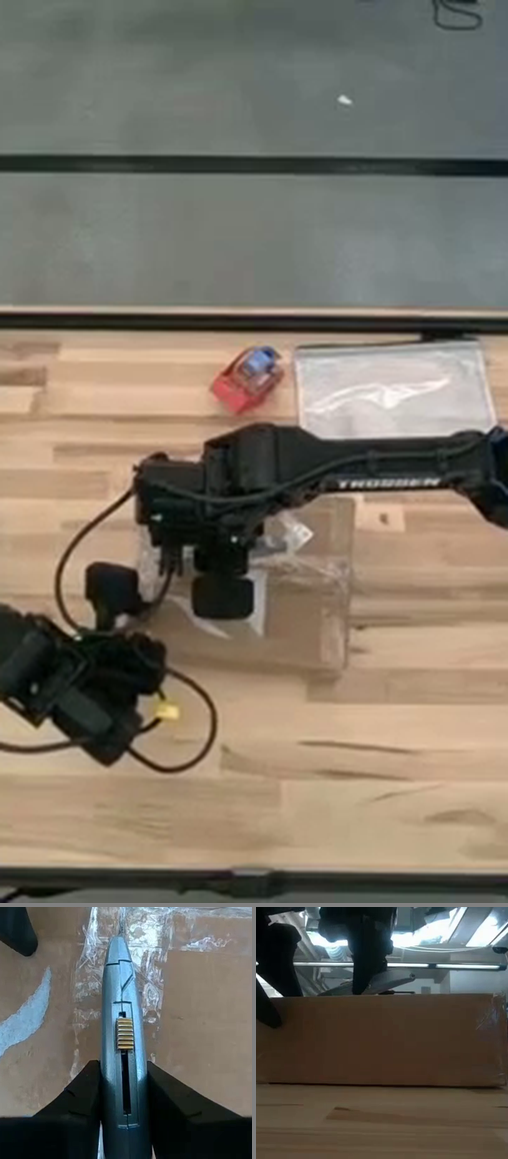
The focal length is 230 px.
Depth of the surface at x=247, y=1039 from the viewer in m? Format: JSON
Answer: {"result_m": 0.143}
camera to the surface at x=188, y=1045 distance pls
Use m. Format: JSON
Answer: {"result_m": 0.141}
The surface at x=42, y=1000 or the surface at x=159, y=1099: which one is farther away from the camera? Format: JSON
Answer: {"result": "surface at x=42, y=1000"}
